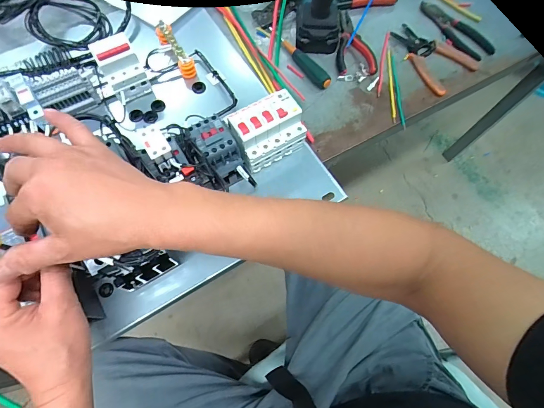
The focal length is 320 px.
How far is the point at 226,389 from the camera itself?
1.669 ft

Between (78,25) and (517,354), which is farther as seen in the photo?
(78,25)

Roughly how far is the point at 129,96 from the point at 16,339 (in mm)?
358

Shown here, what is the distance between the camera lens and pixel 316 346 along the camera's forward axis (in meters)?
0.49

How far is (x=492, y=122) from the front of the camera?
944 millimetres

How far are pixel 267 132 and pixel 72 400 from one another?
346 mm

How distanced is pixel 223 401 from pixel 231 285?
546 millimetres

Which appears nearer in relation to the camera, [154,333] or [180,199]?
[180,199]

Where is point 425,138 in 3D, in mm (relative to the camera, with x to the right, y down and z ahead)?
(588, -252, 1240)

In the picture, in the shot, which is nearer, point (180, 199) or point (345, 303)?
point (180, 199)

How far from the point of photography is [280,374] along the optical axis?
19.04 inches

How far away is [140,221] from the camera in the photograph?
25.4 cm

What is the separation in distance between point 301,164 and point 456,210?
3.064 feet

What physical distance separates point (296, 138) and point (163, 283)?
0.26 m

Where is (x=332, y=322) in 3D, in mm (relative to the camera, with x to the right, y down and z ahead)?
(92, 181, 496)

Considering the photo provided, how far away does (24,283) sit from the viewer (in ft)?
0.98

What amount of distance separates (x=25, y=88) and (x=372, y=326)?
1.930ft

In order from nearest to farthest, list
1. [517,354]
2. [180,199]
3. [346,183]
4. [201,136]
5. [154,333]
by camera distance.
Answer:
1. [517,354]
2. [180,199]
3. [201,136]
4. [154,333]
5. [346,183]

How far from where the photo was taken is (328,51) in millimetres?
564

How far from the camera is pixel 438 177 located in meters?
1.18

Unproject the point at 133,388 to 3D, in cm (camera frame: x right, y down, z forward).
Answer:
(-21.1, 28.1, 49.4)

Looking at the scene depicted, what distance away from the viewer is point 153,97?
51.1cm

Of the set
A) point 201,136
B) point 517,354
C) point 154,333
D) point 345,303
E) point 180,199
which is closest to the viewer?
point 517,354
